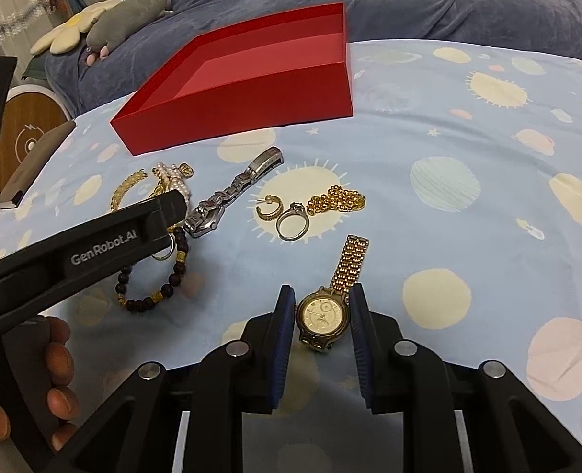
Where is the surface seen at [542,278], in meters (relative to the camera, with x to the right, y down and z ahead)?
(0.133, 0.026, 0.115)

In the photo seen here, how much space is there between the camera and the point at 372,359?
0.08 m

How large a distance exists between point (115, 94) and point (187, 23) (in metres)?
0.39

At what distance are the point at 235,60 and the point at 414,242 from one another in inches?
14.83

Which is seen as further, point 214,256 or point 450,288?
point 214,256

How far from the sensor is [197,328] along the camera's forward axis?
15.4 cm

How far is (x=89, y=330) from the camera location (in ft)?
0.56

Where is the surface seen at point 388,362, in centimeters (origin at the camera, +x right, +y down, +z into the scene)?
(2.7, 3.6, 7.6)

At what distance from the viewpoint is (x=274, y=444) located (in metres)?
0.11

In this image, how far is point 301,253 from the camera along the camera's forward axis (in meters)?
0.17

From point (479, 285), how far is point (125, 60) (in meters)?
1.16

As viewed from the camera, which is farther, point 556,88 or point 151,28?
point 151,28

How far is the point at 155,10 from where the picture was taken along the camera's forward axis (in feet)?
2.98

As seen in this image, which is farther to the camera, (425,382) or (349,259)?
(349,259)

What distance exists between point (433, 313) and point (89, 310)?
228mm

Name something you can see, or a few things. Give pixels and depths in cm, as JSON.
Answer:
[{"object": "gold watch", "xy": [324, 317], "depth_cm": 11.8}]

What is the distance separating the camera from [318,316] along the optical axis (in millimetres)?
119

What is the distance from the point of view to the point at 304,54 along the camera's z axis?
322 mm
